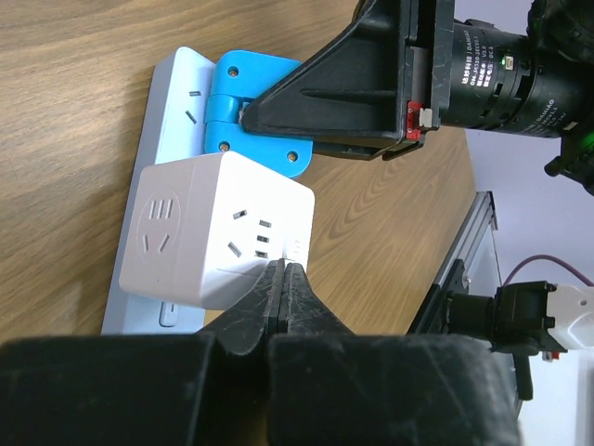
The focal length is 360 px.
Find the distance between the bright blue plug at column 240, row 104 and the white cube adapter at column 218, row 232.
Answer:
approx 3.6 inches
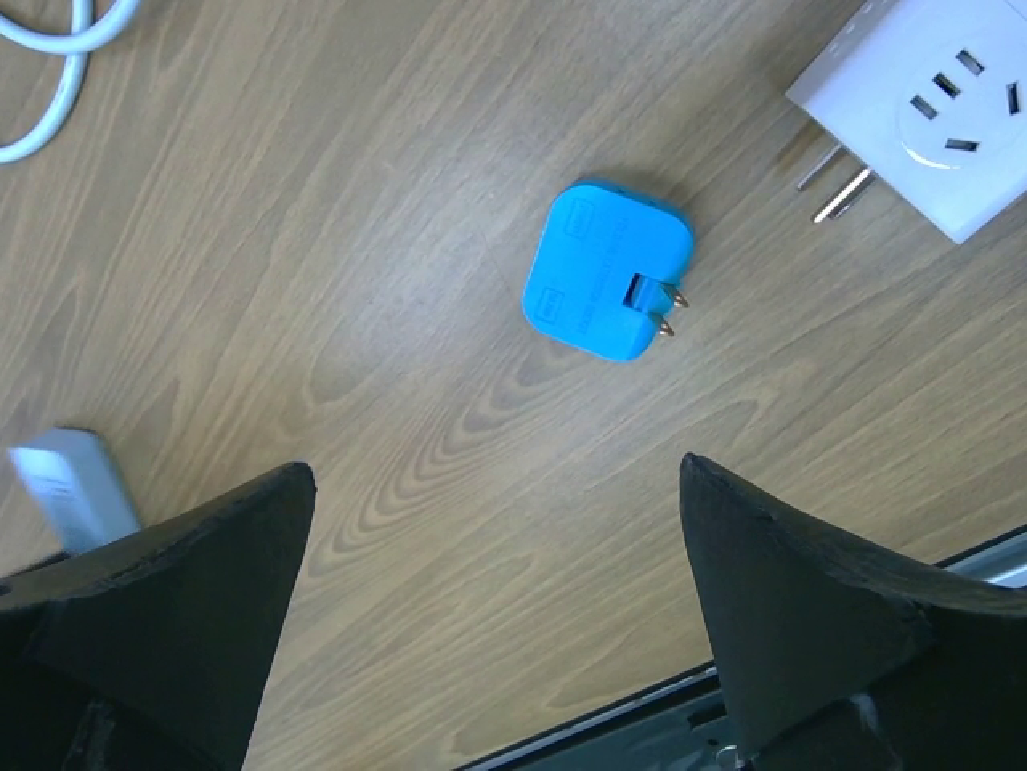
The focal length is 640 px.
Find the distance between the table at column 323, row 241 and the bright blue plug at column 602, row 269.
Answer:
approx 5.2 inches
